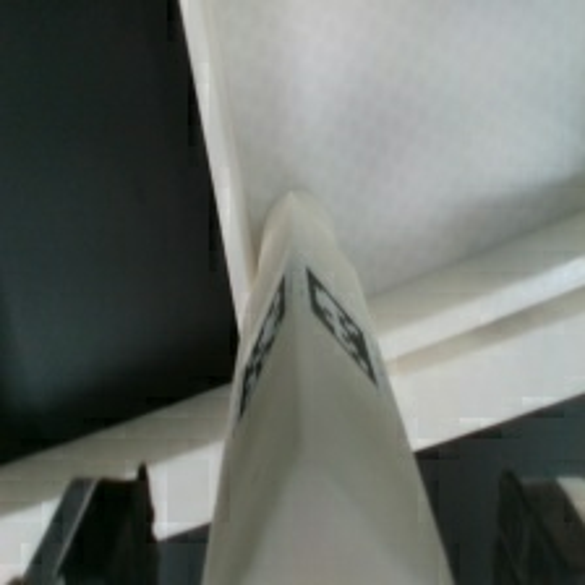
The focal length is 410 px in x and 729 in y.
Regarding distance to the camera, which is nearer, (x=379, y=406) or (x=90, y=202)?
(x=379, y=406)

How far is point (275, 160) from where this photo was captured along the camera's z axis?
0.175m

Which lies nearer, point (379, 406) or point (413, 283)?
point (379, 406)

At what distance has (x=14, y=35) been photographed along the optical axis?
16.6 cm

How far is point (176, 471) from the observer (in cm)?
17.4

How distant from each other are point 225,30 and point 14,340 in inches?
4.99

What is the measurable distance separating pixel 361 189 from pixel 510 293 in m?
0.063

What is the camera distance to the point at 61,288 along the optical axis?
0.186m

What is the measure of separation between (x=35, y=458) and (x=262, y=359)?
0.164 metres

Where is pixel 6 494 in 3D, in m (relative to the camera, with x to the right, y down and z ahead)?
(-0.130, 0.052, 0.184)

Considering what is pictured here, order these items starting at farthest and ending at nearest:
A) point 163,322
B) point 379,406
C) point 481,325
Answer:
point 163,322
point 481,325
point 379,406

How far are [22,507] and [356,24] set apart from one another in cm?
18.1

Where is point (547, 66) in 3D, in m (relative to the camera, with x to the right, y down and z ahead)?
(0.103, -0.051, 0.171)

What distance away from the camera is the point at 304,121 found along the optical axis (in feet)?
0.566

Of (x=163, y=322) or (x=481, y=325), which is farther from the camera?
(x=163, y=322)

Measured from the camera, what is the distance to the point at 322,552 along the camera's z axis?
56 mm

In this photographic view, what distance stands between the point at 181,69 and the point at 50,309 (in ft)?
0.285

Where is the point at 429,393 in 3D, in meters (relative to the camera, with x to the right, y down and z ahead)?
(0.054, 0.024, 0.169)

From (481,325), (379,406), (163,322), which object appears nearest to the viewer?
(379,406)

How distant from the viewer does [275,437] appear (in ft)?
0.218

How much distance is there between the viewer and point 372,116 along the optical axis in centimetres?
17.3

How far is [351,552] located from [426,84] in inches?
5.56

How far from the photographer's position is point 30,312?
187 mm
